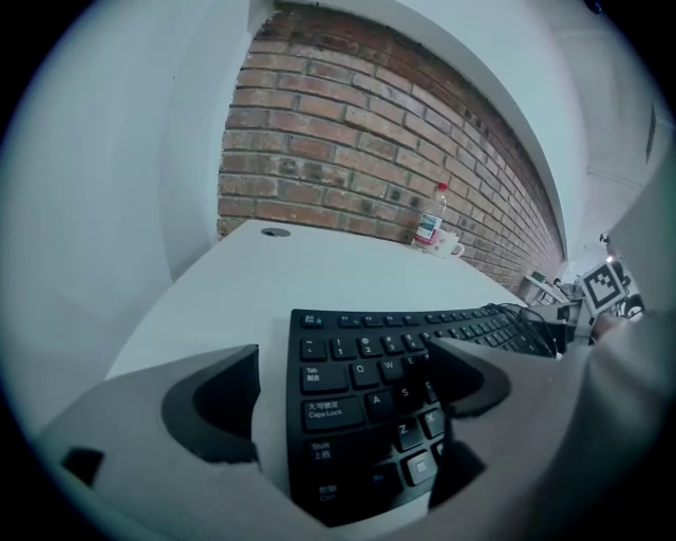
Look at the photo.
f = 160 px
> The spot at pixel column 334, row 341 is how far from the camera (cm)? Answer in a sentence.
It's roughly 10.2 centimetres from the lens.
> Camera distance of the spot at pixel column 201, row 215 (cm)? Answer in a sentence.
Its depth is about 29.4 centimetres.
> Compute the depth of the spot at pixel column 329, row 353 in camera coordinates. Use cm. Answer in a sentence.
It's 9.7 centimetres away.
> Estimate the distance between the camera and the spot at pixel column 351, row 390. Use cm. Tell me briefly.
8.0 centimetres from the camera.
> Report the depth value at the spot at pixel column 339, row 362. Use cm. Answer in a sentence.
The camera is 9.3 centimetres from the spot at pixel column 339, row 362.
